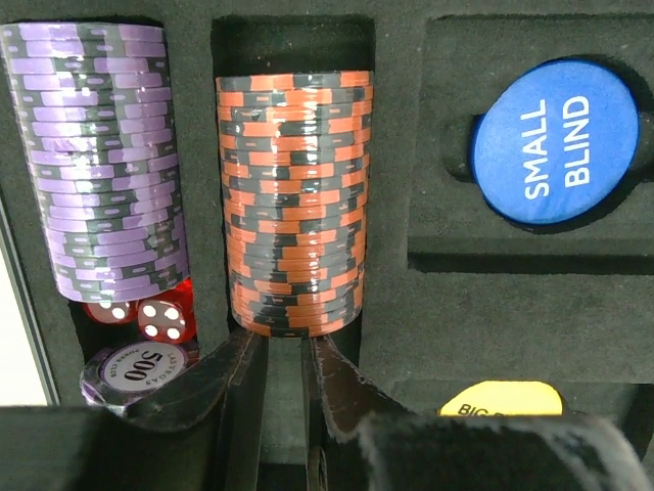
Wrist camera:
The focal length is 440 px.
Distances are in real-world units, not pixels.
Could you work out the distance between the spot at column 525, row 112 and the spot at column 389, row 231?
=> 5.3 cm.
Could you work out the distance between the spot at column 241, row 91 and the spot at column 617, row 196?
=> 11.6 cm.
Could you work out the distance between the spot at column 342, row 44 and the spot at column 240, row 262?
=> 6.3 cm.
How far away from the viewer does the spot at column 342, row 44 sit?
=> 11.6 cm.
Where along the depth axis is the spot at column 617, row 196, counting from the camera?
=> 13.7 cm.
